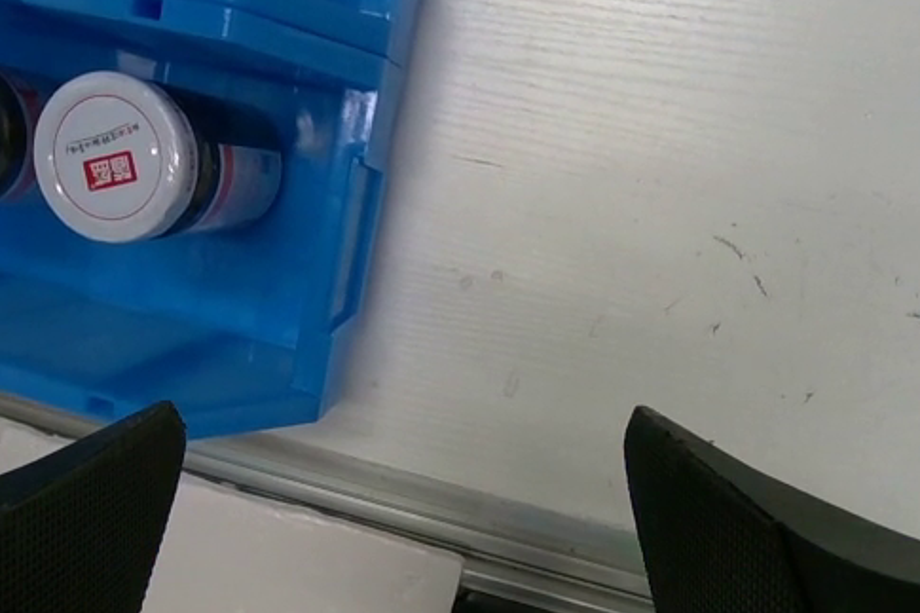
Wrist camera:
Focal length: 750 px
Distance from the end of the fingers to the blue bin at (228,325), please. I need it in millimetres. 244
